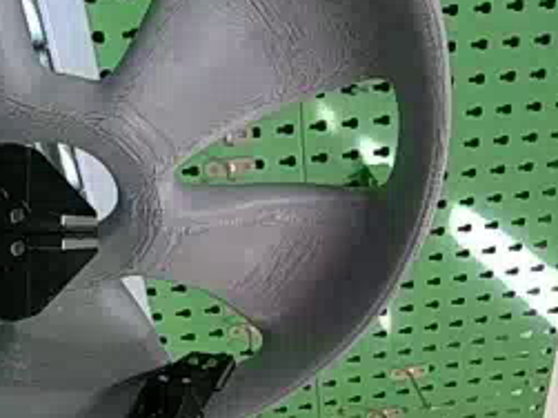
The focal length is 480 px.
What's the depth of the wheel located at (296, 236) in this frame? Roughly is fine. 19 centimeters
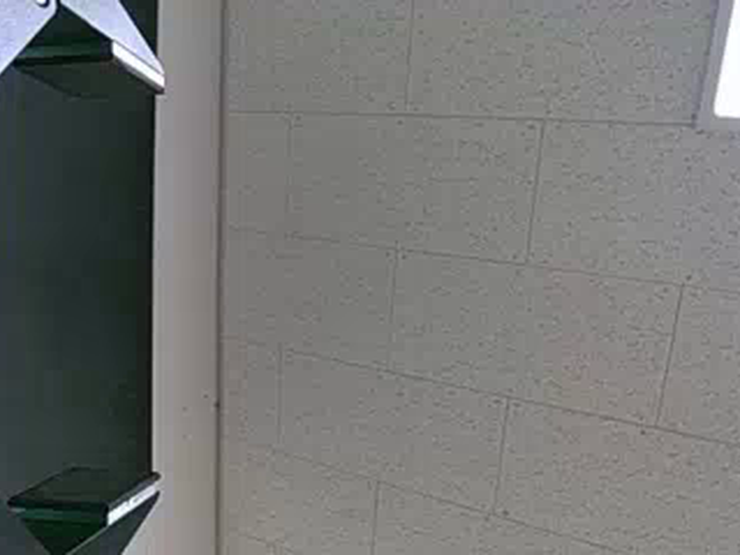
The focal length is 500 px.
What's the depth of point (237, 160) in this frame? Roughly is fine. 129 centimeters
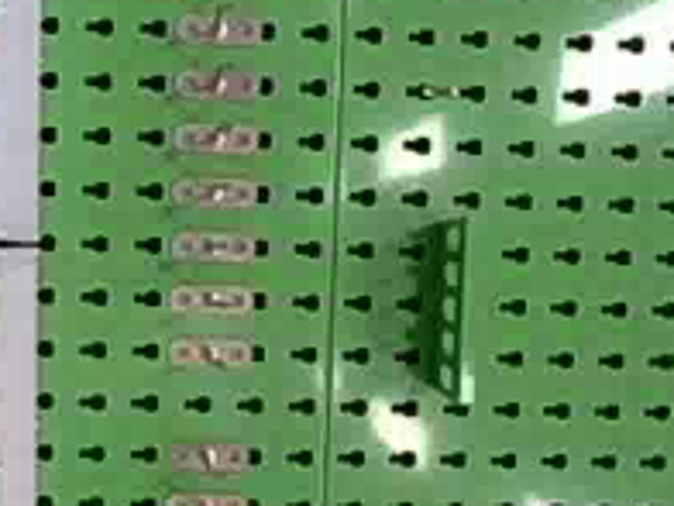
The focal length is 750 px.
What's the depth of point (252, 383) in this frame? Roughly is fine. 70 centimeters
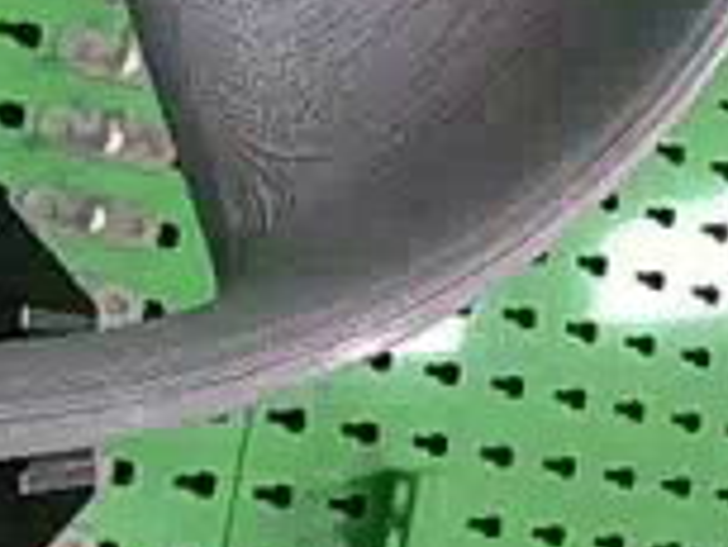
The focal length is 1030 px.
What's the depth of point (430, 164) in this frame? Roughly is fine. 15 centimeters
